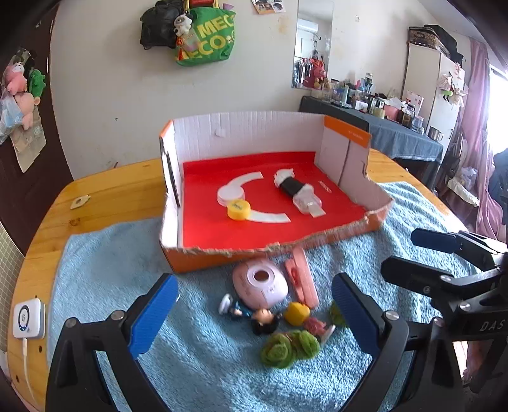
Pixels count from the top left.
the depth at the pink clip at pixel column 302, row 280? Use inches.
6.6 in

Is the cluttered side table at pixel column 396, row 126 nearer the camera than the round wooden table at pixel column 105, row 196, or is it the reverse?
the round wooden table

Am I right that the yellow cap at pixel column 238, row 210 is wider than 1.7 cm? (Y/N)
Y

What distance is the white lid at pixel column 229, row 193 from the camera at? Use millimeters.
273 mm

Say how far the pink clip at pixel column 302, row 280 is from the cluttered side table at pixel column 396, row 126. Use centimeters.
130.3 cm

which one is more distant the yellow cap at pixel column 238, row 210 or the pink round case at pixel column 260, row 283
the yellow cap

